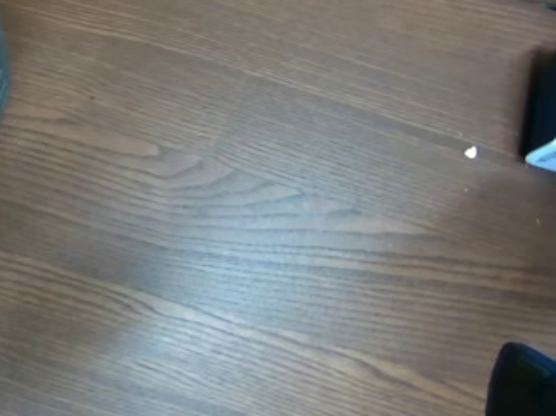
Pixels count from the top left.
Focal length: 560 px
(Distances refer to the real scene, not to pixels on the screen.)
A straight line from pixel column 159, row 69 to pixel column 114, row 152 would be 3.4 inches long.
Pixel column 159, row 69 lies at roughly 19.0 inches from the camera.
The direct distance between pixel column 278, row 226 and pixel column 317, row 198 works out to 1.8 inches.
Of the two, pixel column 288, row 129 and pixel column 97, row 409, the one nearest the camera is pixel column 97, row 409.
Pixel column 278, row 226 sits 19.7 inches from the camera.
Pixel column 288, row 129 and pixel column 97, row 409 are 11.4 inches apart.
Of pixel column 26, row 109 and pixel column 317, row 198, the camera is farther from pixel column 317, row 198.
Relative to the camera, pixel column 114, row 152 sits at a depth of 18.3 inches.
